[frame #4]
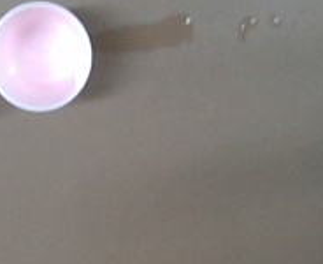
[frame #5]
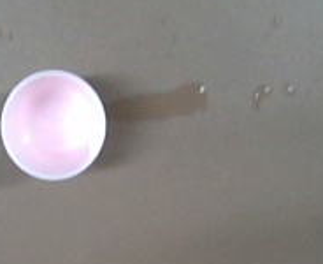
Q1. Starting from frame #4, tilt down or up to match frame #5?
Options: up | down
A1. up

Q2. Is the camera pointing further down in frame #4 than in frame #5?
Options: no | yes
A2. yes

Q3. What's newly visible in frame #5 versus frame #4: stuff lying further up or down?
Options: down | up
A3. up

